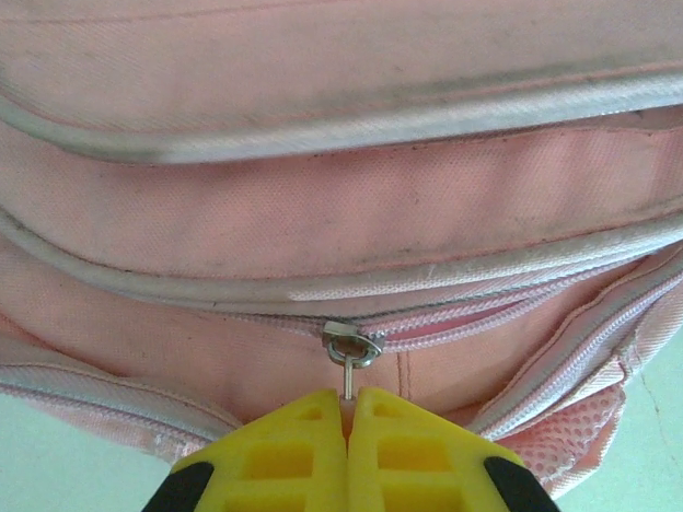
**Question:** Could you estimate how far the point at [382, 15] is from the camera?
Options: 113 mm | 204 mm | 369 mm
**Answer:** 113 mm

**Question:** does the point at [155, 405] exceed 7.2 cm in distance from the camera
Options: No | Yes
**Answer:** Yes

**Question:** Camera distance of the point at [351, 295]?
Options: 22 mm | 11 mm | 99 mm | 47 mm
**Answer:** 99 mm

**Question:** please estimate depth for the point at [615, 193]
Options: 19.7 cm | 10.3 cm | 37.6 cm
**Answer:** 10.3 cm

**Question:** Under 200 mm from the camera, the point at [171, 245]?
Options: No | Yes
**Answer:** Yes

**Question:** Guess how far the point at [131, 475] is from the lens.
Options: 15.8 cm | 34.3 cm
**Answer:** 15.8 cm

